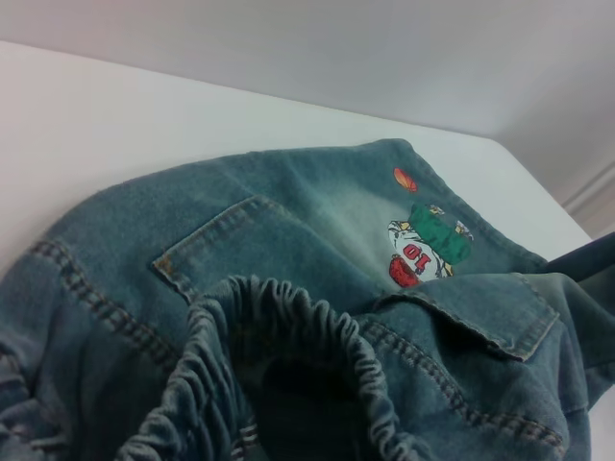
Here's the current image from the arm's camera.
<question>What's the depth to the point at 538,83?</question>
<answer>71.0 cm</answer>
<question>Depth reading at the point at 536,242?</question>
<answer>61.1 cm</answer>
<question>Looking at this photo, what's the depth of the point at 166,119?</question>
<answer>36.3 cm</answer>
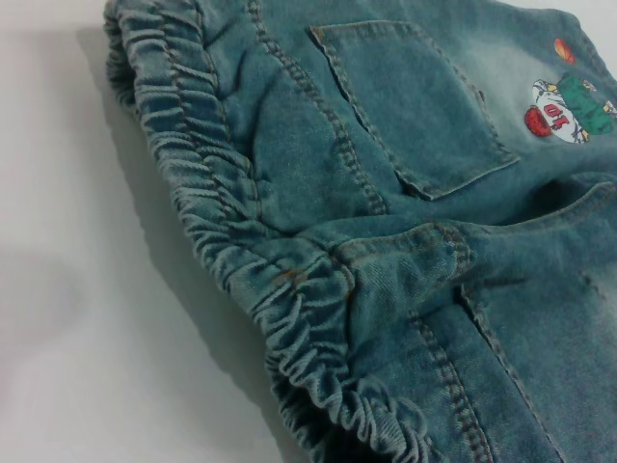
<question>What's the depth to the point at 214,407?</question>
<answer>20.2 cm</answer>
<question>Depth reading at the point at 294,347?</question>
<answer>17.2 cm</answer>
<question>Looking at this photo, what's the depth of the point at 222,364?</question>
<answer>21.1 cm</answer>
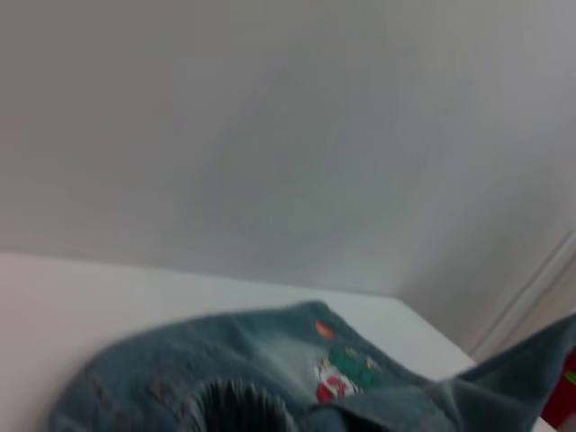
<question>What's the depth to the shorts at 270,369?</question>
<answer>47.3 cm</answer>
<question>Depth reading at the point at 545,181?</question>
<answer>102.5 cm</answer>
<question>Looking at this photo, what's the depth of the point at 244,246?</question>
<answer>58.4 cm</answer>
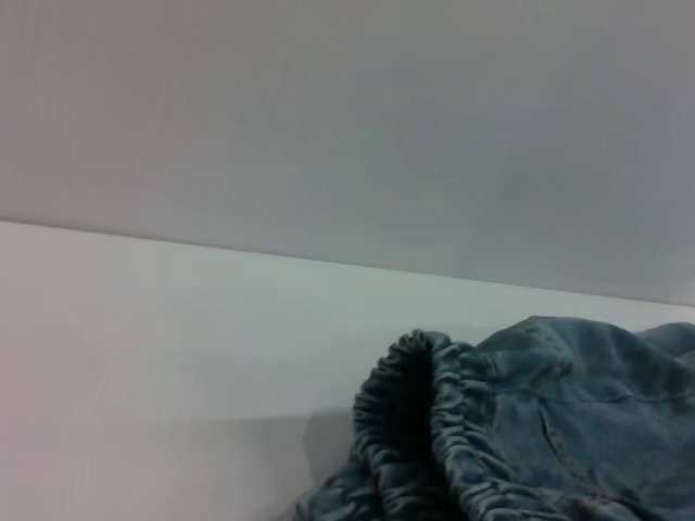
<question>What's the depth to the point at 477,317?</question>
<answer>45.5 cm</answer>
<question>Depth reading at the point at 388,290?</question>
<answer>43.7 cm</answer>
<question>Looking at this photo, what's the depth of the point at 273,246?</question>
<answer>41.3 cm</answer>
